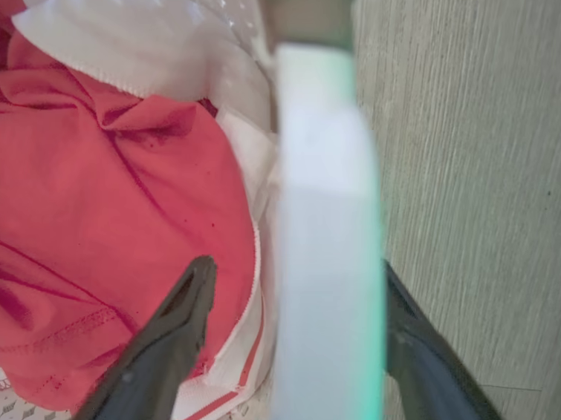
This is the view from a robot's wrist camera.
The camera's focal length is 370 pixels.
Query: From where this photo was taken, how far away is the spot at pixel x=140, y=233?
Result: 0.154 m
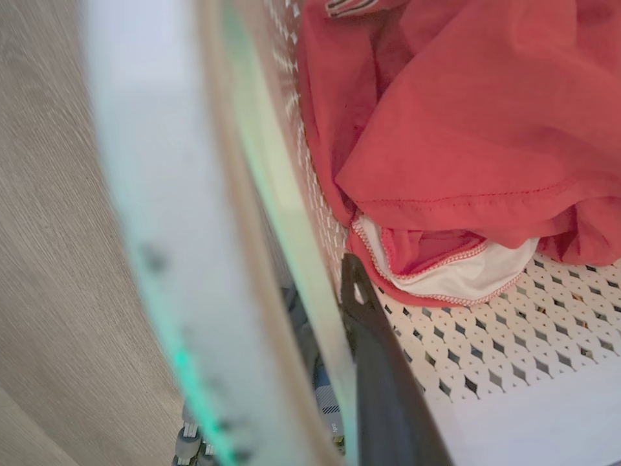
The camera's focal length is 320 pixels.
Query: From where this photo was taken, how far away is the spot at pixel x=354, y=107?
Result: 0.140 m
